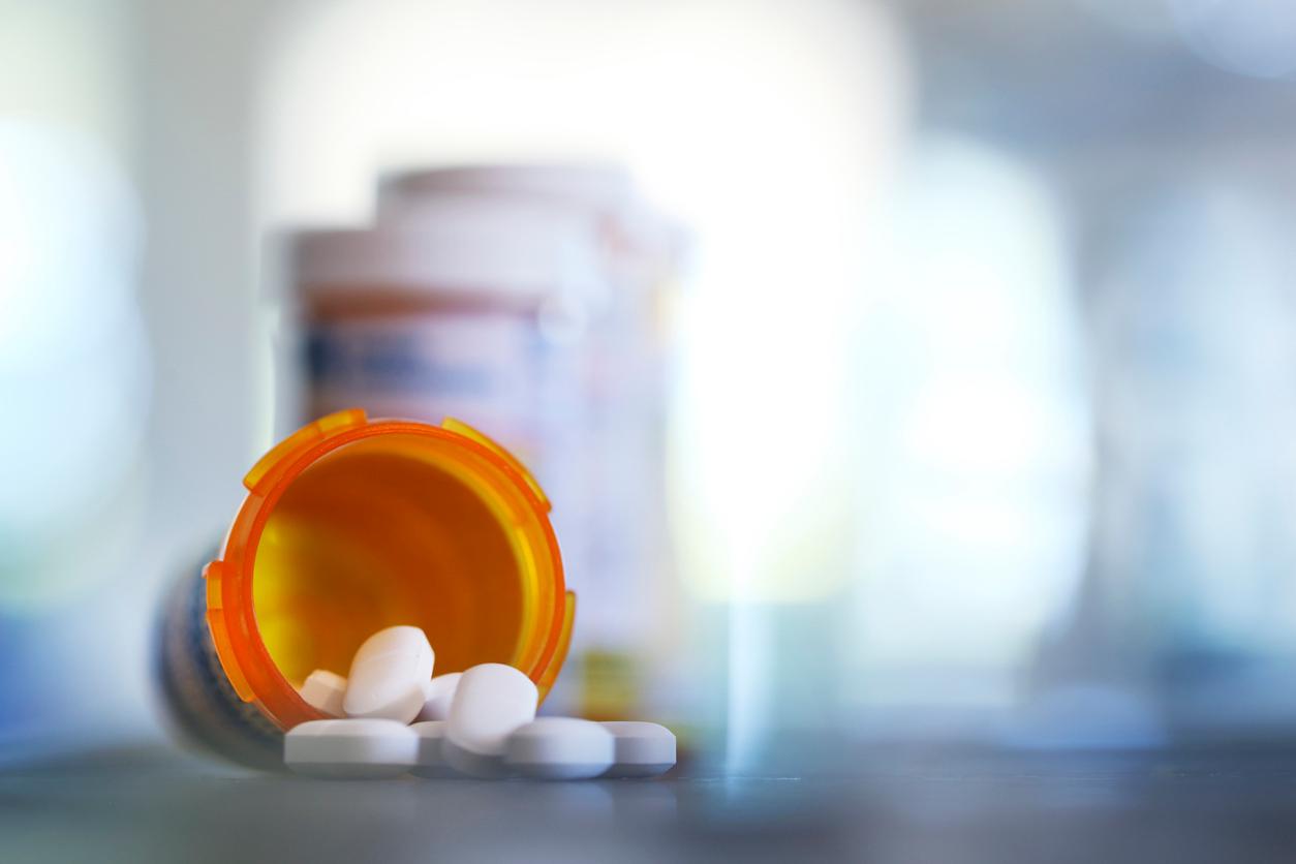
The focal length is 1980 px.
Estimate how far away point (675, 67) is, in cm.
32.9
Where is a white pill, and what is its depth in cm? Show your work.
Position in the image: (350, 749)
Opposite edges: (284, 749), (418, 749)
Size in pixels = 418 − 284 = 134 px
Physical size ≈ 1.3 cm
Distance = focal length × physical size / size in pixels = 1980 × 1.3 / 134 = 19.2 cm
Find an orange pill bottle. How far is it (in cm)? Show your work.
Position in the image: (361, 577)
Opposite edges: (158, 666), (544, 495)
Size in pixels = √((544 − 158)² + (666 − 495)²) = 422 px
Physical size ≈ 5.1 cm
Distance = focal length × physical size / size in pixels = 1980 × 5.1 / 422 = 23.9 cm
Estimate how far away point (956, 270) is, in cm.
32.3
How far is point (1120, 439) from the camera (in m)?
0.313
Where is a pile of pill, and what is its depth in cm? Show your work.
Position in the image: (455, 724)
Opposite edges: (304, 697), (673, 751)
Size in pixels = √((673 − 304)² + (751 − 697)²) = 373 px
Physical size ≈ 3.7 cm
Distance = focal length × physical size / size in pixels = 1980 × 3.7 / 373 = 19.6 cm
